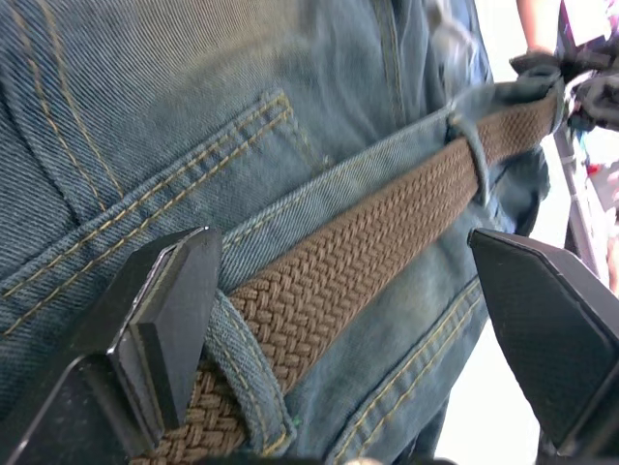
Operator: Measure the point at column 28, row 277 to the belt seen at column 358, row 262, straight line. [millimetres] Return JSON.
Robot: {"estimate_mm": 90}
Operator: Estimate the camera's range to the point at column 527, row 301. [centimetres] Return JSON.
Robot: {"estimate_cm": 7.7}
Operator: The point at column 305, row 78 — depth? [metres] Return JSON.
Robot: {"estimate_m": 0.148}
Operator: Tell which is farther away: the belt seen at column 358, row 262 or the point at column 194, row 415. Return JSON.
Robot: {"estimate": "belt seen at column 358, row 262"}
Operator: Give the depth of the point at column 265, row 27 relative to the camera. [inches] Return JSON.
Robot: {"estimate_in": 5.4}
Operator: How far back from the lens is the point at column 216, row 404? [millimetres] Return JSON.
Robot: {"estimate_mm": 89}
